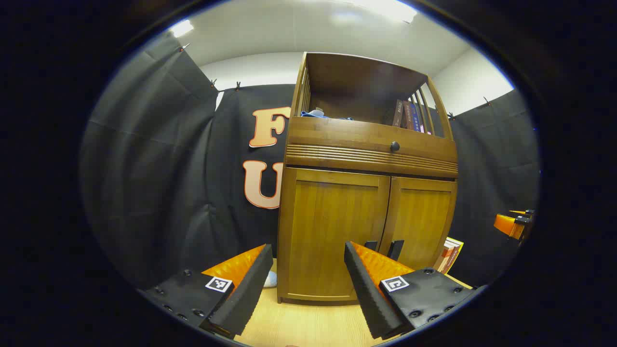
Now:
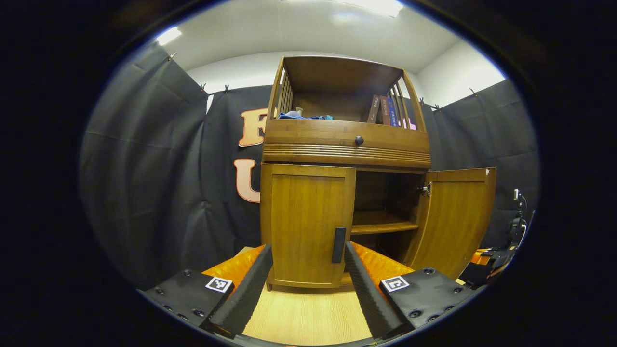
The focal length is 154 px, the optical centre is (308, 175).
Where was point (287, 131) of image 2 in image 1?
[315, 131]
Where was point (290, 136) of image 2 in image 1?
[319, 137]
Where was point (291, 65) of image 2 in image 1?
[313, 62]
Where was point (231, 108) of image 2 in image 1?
[242, 106]
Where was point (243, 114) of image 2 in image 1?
[255, 113]
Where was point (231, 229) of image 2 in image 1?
[236, 235]
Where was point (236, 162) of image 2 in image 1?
[245, 163]
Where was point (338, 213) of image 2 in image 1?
[367, 225]
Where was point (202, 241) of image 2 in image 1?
[204, 246]
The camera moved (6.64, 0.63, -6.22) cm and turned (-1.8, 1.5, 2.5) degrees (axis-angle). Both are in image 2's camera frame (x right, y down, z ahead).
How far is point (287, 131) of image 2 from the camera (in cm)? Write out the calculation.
In image 1: (315, 131)
Lens distortion: too large to triangulate
Estimated depth ~ 45.1 cm
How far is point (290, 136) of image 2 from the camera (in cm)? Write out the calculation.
In image 1: (319, 137)
Lens distortion: too large to triangulate
Estimated depth ~ 44.9 cm
